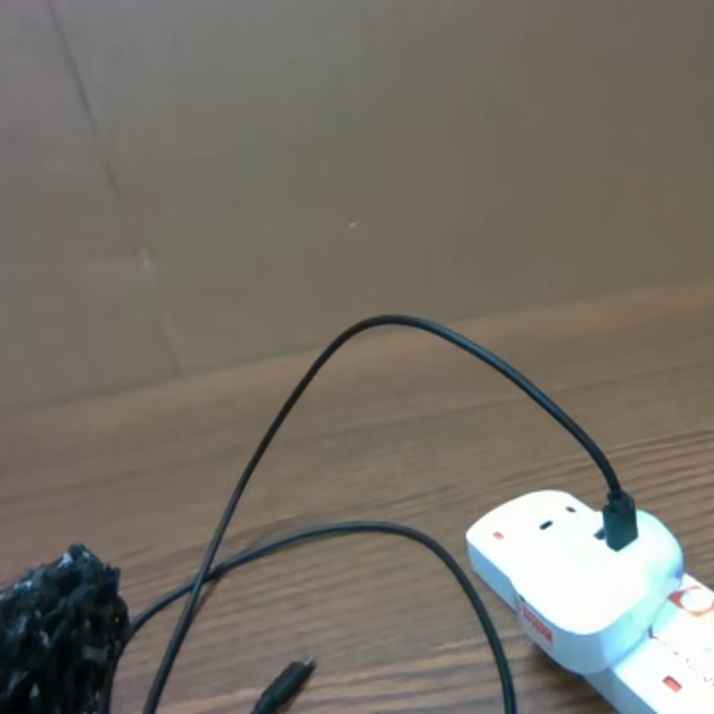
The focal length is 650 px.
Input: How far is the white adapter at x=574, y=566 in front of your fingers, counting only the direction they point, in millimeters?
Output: The white adapter at x=574, y=566: 131 mm.
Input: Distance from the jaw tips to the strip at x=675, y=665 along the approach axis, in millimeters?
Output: 98 mm or so.
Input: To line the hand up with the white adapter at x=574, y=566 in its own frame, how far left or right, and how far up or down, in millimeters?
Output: The in-plane displacement from the gripper axis to the white adapter at x=574, y=566 amounts to 54 mm to the right and 117 mm down.
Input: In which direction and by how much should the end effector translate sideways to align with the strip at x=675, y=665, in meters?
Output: Roughly 0.088 m to the right for the strip at x=675, y=665.
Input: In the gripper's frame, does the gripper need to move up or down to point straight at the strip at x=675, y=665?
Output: In the end effector's frame, pointing straight at the strip at x=675, y=665 requires the gripper to move down.
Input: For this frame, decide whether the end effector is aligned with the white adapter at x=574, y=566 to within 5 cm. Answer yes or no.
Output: no
